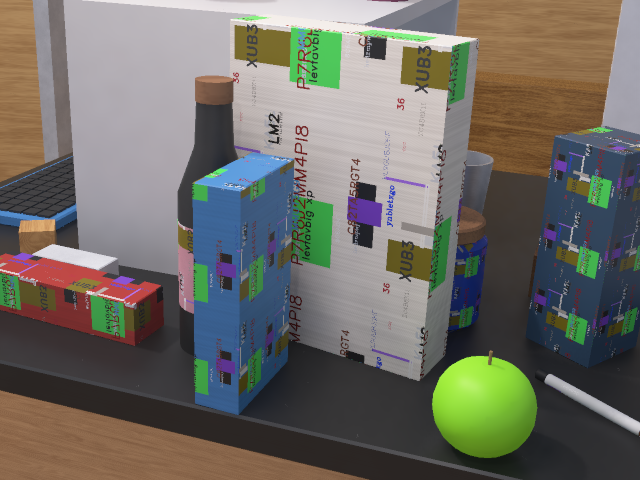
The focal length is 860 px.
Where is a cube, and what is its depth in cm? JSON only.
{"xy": [36, 235], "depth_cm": 88.6}
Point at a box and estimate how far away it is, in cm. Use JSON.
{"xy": [80, 298], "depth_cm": 74.5}
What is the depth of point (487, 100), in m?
3.201
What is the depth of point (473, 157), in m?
0.969
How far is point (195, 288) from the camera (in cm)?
62.1
